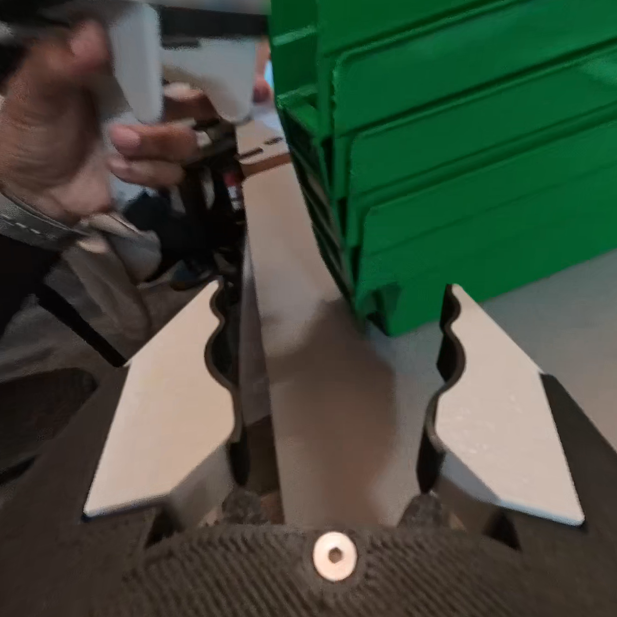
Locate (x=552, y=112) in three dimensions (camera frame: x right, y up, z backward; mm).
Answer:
(110, 87, -150)

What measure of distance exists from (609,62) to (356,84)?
11.5 cm

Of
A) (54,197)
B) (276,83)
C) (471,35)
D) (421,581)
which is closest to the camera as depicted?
(421,581)

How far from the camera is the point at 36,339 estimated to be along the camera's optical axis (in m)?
1.78

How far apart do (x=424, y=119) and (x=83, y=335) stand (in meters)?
0.83

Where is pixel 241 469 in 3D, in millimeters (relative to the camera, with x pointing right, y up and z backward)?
(-14, -34, -77)

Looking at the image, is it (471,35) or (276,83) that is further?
(276,83)

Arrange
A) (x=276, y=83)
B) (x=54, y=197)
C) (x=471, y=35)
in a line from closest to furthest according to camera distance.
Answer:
1. (x=471, y=35)
2. (x=276, y=83)
3. (x=54, y=197)

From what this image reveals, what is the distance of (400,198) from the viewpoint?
0.518 ft

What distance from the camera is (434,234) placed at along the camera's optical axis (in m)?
0.18

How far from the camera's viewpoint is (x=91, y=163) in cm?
23.6

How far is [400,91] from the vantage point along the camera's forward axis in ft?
0.43

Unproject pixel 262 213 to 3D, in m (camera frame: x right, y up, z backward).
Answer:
(-0.051, 0.112, -0.428)

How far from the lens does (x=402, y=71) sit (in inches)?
4.97

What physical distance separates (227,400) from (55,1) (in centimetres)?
18.3

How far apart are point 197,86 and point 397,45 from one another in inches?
6.16

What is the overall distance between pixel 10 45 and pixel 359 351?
254 mm

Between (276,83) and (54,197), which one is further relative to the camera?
(54,197)

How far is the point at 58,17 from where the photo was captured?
0.545 ft

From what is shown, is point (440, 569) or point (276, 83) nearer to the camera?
point (440, 569)

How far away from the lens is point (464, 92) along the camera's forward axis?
5.36 inches

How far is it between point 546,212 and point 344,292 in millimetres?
127

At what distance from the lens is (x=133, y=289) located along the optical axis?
92.0 cm
